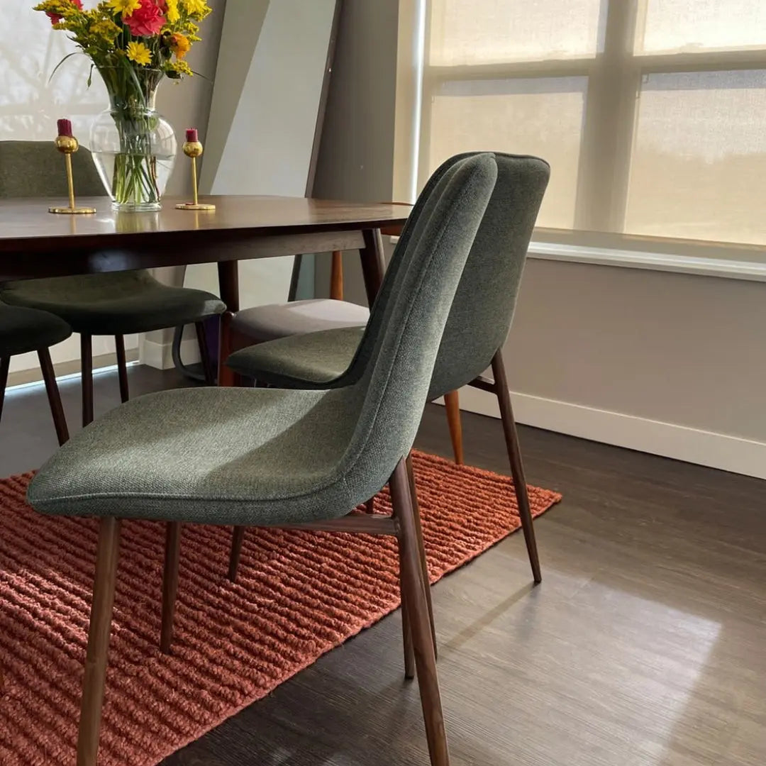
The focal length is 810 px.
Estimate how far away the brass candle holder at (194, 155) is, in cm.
166.0
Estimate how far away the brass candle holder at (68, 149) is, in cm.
144.6
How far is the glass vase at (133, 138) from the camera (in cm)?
155.4
